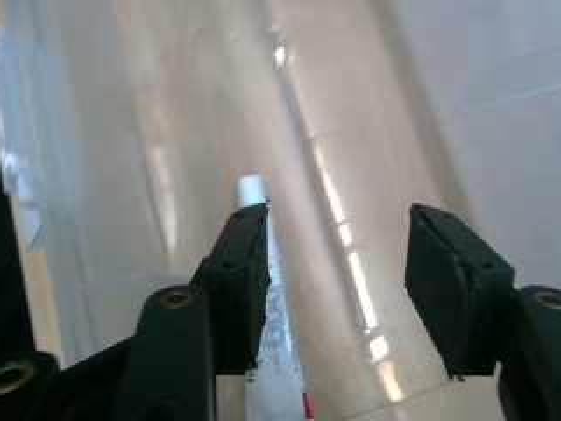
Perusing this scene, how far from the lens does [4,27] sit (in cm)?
13.2

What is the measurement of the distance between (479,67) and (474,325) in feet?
0.72

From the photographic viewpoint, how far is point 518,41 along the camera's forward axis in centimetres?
24.0

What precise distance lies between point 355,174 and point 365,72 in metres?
0.07

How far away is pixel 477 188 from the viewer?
221 millimetres

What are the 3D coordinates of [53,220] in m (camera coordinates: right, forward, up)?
(-0.078, 0.137, -0.003)

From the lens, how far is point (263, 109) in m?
0.23

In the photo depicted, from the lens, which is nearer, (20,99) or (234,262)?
(234,262)

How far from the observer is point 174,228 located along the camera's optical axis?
0.22 meters

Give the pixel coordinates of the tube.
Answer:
(274, 307)

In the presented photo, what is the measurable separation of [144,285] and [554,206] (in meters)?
0.24

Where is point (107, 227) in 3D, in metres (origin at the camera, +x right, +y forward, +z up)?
(-0.094, 0.216, -0.009)

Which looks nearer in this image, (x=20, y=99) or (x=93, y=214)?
(x=20, y=99)

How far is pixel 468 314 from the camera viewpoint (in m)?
0.07

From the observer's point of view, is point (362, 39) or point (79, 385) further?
point (362, 39)

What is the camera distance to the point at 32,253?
0.702ft

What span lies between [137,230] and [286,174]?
0.09m

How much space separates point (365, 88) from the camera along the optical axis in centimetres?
23.3
